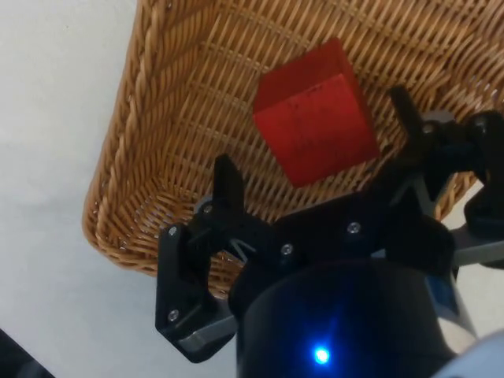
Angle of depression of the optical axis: 53°
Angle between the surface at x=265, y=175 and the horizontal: 3°
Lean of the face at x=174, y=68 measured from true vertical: 19°
